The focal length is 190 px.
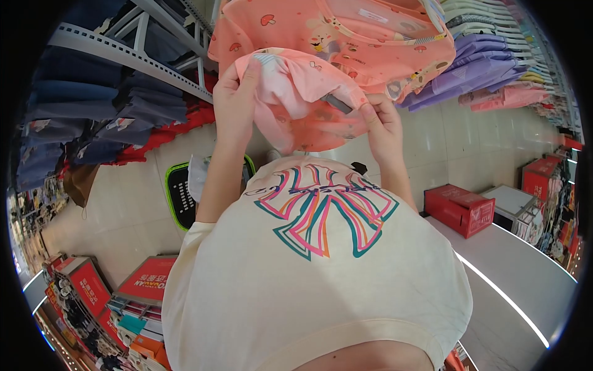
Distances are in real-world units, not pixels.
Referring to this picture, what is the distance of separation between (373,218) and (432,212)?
4.907 feet

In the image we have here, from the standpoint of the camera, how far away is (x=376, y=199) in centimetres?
20.9

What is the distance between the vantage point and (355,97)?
0.221 metres

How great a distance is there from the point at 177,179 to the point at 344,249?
105.9cm

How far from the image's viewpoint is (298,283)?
14.2 centimetres

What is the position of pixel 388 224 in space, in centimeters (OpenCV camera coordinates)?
(9.9, 4.1, 18.5)

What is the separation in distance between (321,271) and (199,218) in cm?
21.9

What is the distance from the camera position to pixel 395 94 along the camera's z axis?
38.1 centimetres

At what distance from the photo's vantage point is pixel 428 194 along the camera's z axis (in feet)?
4.316

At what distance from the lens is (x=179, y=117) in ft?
2.081

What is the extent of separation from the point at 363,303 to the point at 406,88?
45.1cm

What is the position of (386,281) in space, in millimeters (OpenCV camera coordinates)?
(84, 89, 146)

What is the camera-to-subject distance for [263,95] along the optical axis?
0.738 ft

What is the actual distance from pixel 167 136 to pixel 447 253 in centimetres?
135.9

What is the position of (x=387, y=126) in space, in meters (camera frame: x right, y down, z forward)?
(0.127, -0.084, 0.236)

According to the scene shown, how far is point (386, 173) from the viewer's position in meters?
0.291

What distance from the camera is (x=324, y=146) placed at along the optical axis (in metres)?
0.527
